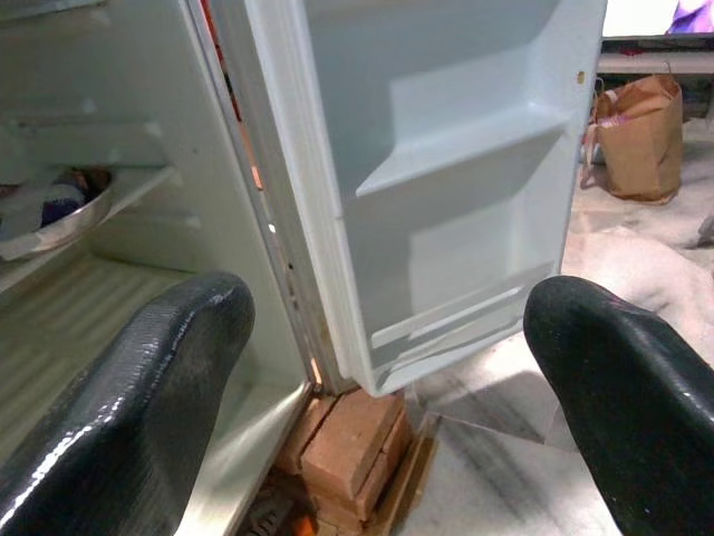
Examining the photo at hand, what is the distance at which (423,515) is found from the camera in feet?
2.720

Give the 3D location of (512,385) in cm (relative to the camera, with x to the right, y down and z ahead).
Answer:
(34.2, 25.6, 100.7)

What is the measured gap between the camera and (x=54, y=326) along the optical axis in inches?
22.90

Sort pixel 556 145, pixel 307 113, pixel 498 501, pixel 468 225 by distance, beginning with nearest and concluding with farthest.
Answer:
1. pixel 307 113
2. pixel 556 145
3. pixel 468 225
4. pixel 498 501

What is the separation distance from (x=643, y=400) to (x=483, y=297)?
667 millimetres

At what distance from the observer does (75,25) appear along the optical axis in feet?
1.499

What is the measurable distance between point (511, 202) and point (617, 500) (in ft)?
2.147

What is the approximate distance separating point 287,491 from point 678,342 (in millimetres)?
887

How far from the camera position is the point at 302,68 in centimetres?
38.4

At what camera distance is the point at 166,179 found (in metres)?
0.553

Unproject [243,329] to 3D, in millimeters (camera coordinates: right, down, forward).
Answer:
(-25, 13, 99)

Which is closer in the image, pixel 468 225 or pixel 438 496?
pixel 468 225

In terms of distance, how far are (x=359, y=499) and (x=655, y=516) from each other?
746mm

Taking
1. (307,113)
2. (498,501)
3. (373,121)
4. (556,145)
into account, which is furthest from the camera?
(498,501)

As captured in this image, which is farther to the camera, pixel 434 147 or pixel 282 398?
pixel 282 398

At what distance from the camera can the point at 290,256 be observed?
0.586 meters

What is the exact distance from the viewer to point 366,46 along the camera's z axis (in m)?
0.475

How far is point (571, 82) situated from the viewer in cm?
54.0

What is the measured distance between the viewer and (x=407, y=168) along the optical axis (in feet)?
1.701

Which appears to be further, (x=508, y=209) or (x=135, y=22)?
(x=508, y=209)

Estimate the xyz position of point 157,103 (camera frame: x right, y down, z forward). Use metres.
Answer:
(-0.219, -0.183, 0.490)

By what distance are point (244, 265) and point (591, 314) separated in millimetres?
577
